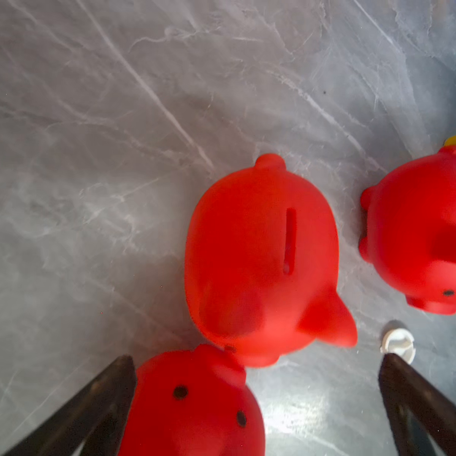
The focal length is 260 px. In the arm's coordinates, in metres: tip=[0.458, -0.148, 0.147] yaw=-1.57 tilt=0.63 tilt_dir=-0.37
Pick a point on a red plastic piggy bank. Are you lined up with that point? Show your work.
Red plastic piggy bank: at (195, 410)
Going straight down, the gripper lands at: (242, 339)
Gap right in the picture ≈ -0.021 m
Gap up in the picture ≈ -0.035 m
Picture right, in the arm's axes = (cos(yaw), sin(yaw)) = (cos(-1.57), sin(-1.57)) = (0.001, -1.000)
Picture up, in the arm's axes = (-sin(yaw), cos(yaw)) = (1.000, 0.001)
Move = gap right × picture right + gap up × picture up = -0.021 × (0.001, -1.000) + (-0.035) × (1.000, 0.001) = (-0.035, 0.021) m
Goal = tip + move = (0.458, -0.148) + (-0.035, 0.021) = (0.423, -0.127) m
Length of the move = √((-0.035)² + 0.021²) = 0.041 m
Lined up (within 0.02 m)? 0.041 ≥ 0.02, so no
